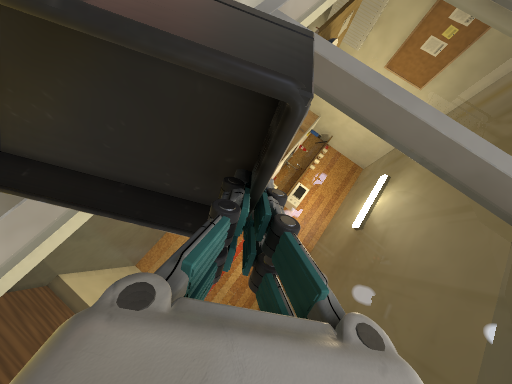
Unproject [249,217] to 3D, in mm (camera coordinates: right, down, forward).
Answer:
(-5, 20, 147)

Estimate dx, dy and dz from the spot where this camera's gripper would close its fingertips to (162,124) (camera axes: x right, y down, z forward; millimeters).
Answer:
(-59, -60, -13)

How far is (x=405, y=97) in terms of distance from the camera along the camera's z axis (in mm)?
395

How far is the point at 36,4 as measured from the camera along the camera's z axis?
50mm

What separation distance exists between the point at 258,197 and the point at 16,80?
0.576 feet

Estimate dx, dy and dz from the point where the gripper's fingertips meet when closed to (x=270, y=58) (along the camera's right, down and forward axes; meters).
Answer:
(0.012, -0.057, -0.085)

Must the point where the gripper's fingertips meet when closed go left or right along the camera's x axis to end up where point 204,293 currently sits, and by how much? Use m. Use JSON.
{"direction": "left", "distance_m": 0.018}

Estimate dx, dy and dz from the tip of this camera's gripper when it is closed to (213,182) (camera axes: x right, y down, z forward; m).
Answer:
(-0.035, -0.022, 0.040)

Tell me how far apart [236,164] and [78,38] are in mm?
111

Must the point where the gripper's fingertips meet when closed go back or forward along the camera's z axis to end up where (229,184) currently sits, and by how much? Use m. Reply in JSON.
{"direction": "back", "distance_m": 0.030}

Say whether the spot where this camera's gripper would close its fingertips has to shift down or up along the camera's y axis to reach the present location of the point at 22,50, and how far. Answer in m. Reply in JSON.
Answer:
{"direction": "up", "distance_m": 0.091}

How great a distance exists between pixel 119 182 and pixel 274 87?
23.4 centimetres

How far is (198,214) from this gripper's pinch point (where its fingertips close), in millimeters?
100

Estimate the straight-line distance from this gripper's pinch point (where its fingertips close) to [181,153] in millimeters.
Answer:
72

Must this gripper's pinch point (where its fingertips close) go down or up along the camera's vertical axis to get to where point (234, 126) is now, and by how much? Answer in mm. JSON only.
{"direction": "up", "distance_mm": 56}

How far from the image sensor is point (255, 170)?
0.132m

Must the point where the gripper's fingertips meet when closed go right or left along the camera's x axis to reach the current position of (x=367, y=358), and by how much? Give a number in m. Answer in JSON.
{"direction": "right", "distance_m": 0.034}

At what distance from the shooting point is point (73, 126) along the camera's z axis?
0.503 ft

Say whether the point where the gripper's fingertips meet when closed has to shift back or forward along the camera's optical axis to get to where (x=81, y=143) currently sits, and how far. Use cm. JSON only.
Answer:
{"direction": "forward", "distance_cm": 2.3}

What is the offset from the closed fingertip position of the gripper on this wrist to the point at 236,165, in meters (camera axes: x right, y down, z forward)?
(-0.009, -0.035, 0.012)
